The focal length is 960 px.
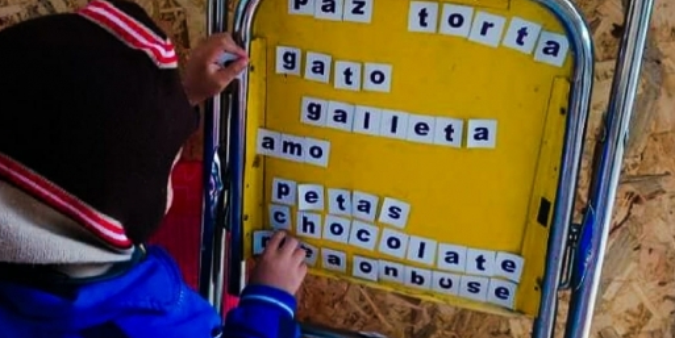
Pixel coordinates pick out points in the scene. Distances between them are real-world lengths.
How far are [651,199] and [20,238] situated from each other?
966mm

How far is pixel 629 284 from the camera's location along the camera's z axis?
1522mm

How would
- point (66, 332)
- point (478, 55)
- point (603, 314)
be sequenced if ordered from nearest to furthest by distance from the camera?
point (66, 332) < point (478, 55) < point (603, 314)

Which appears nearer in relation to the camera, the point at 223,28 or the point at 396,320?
the point at 223,28

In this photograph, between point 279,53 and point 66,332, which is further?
point 279,53

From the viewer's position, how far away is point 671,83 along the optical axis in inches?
52.6

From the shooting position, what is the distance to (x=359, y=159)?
47.5 inches

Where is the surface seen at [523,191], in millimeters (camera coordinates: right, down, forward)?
(225, 27, 1161)

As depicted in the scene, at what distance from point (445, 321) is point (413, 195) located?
502 mm

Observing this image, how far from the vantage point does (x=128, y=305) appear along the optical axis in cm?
91

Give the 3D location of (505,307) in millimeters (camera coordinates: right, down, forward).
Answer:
(218, 179, 1238)

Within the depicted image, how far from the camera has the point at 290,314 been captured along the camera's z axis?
45.4 inches

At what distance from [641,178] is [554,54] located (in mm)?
431

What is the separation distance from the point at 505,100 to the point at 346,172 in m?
0.23

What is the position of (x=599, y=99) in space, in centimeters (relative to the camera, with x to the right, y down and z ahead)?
(37, -10, 135)

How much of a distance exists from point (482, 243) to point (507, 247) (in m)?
0.03

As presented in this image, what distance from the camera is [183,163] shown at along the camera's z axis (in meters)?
1.47

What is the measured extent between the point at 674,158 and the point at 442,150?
427 millimetres

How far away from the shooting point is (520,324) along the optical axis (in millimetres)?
1605

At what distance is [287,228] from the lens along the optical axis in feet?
4.21

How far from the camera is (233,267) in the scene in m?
1.32

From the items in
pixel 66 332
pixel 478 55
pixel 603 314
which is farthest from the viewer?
pixel 603 314

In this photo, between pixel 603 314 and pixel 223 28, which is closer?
pixel 223 28
